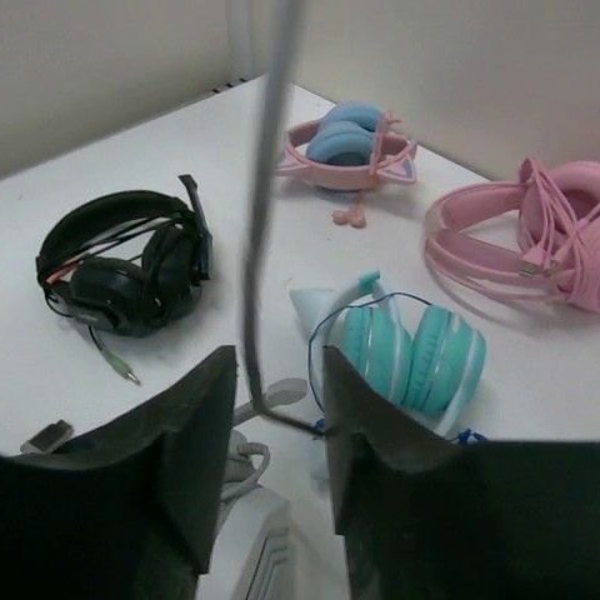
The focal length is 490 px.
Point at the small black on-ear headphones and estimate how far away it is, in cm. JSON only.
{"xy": [119, 296], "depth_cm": 40.3}
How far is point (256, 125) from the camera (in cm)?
70.8
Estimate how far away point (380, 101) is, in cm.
70.1
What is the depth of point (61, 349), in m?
0.44
